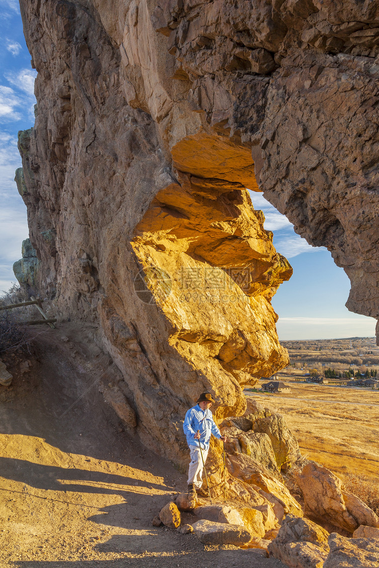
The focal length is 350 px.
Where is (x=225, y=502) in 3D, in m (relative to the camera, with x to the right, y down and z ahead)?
(0.65, 3.92, 6.18)

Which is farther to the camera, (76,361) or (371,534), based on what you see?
(76,361)

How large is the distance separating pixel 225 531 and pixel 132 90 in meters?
8.01

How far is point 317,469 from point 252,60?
320 inches

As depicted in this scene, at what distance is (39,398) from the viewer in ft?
24.2

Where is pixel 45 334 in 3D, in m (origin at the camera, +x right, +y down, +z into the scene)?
(-3.83, 1.34, 9.28)

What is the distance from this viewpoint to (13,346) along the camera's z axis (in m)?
7.74

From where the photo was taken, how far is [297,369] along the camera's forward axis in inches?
1998

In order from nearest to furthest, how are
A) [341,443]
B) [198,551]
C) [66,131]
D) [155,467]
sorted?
[198,551], [155,467], [66,131], [341,443]

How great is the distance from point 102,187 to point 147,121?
6.65 feet

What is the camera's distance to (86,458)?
6534 millimetres

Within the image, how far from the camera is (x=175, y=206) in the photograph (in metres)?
7.59

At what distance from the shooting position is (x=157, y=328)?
24.3ft

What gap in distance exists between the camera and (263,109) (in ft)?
15.3

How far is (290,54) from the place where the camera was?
4220 mm

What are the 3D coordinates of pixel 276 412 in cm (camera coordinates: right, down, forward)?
(295, 433, 1164)

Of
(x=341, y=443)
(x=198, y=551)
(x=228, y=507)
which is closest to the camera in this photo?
(x=198, y=551)

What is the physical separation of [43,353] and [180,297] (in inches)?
143

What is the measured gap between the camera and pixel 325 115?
385cm

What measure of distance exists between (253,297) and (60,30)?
358 inches

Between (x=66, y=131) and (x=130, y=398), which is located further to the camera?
(x=66, y=131)

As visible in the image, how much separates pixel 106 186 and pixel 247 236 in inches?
151

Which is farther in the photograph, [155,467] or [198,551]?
[155,467]
